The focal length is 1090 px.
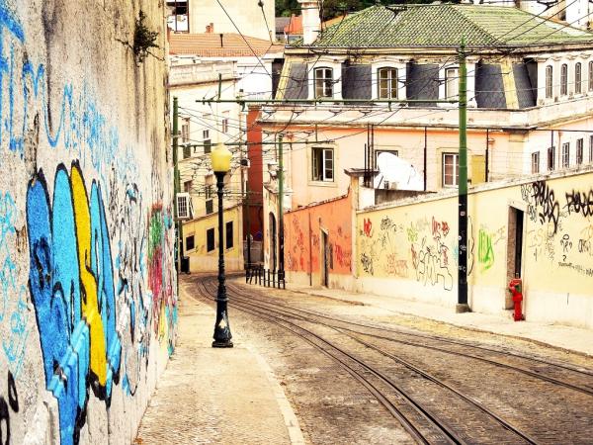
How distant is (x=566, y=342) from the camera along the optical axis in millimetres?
18812

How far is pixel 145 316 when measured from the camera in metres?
12.7

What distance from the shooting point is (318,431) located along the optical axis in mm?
12422

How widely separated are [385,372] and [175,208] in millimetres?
13343

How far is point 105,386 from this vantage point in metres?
8.45

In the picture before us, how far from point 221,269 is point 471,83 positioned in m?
27.2

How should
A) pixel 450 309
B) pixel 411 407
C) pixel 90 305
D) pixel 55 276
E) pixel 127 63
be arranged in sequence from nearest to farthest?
pixel 55 276, pixel 90 305, pixel 127 63, pixel 411 407, pixel 450 309

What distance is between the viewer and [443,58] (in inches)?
1766

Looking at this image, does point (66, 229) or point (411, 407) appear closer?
point (66, 229)

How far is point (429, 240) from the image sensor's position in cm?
3006

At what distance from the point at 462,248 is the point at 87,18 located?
1968 cm

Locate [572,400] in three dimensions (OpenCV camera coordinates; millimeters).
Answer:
(3423, 2198, 13531)

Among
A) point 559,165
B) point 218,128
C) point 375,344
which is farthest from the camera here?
point 218,128

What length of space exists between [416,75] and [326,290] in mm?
10378

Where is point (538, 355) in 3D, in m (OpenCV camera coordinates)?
(3.87, 2.13, 17.47)

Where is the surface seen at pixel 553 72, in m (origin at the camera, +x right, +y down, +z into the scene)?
(10.53, -6.12, 44.66)

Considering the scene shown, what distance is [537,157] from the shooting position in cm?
4400

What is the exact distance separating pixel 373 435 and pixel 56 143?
6640mm

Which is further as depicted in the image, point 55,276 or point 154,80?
point 154,80

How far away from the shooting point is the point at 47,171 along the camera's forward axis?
6184mm

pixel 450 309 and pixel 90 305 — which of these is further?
pixel 450 309

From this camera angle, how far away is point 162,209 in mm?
17109

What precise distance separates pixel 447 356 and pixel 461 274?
9.11m
